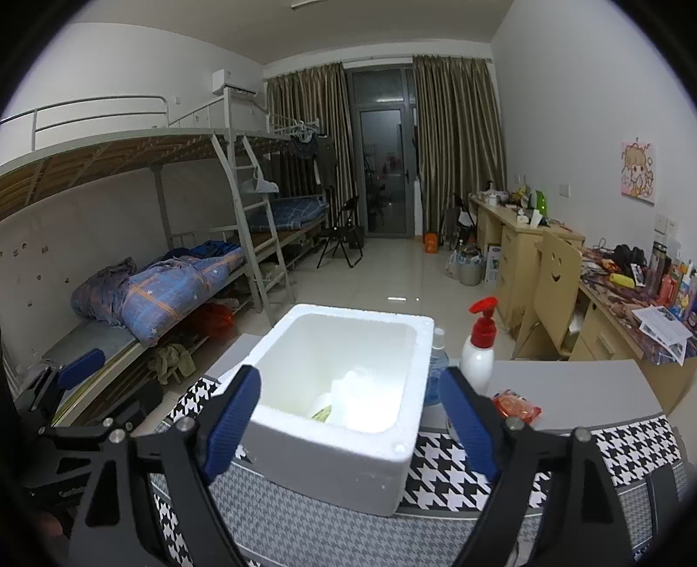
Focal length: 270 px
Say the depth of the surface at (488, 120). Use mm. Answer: Estimated at 2598 mm.
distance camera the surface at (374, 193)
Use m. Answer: Roughly 3.682 m from the viewpoint.
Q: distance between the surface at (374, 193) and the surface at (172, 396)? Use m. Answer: approx 3.510 m
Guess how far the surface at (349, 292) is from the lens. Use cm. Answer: 243.0 cm from the camera.
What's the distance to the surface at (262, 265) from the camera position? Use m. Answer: 2.418 m.
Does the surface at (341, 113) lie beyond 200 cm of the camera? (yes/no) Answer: yes
